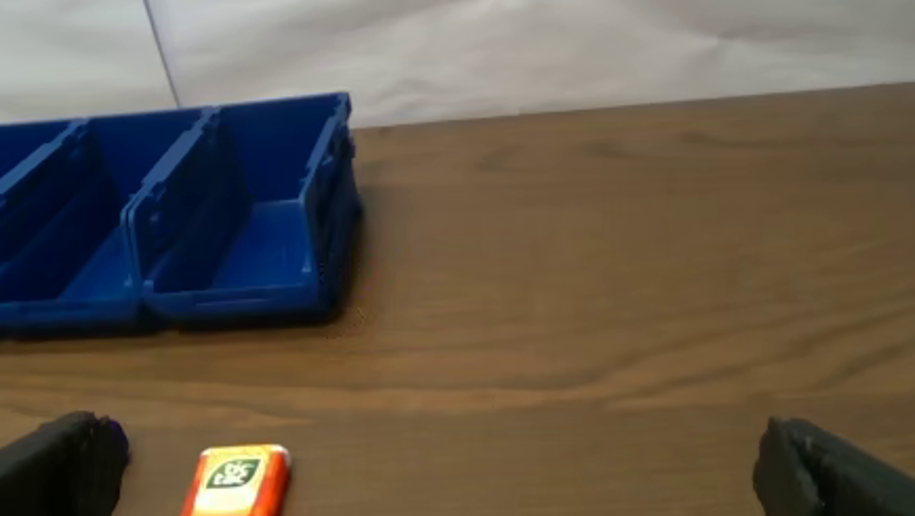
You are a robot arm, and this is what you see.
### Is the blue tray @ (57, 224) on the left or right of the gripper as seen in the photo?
For the blue tray @ (57, 224), it's left.

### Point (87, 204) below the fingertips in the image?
No.

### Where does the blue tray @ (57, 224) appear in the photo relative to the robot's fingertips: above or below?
In the photo, the blue tray @ (57, 224) is above the robot's fingertips.

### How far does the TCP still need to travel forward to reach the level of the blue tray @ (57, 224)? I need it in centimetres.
The blue tray @ (57, 224) is 31.1 centimetres ahead.

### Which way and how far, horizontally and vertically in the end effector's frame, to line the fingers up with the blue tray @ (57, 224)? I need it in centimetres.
You'd move 25.8 centimetres left and 14.7 centimetres down.

